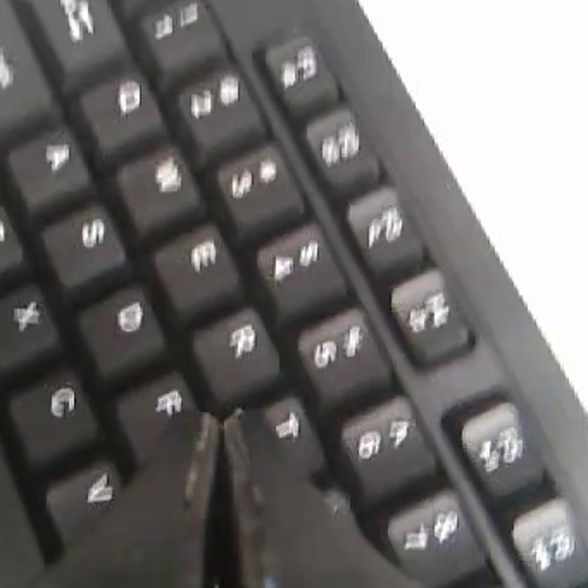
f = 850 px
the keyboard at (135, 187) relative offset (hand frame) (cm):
left 1.6; up 3.0; forward 7.2
